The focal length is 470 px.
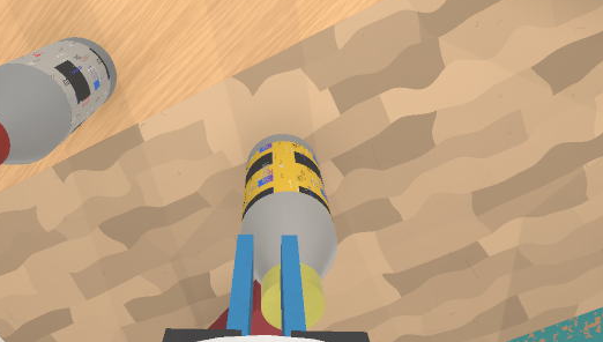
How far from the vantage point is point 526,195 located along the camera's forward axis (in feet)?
1.282

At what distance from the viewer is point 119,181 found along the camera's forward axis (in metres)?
0.361

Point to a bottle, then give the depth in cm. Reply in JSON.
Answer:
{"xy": [288, 210], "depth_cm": 25.5}

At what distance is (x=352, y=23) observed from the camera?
0.323 m

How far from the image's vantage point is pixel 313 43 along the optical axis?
32.6 centimetres

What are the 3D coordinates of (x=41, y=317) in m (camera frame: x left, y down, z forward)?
(0.229, 0.128, 0.411)

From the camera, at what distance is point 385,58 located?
0.335 metres

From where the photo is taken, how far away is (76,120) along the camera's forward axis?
0.855 ft

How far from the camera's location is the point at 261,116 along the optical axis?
34.6 cm

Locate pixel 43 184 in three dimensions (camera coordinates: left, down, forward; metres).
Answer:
(0.202, 0.010, 0.357)

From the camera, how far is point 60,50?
0.274 metres
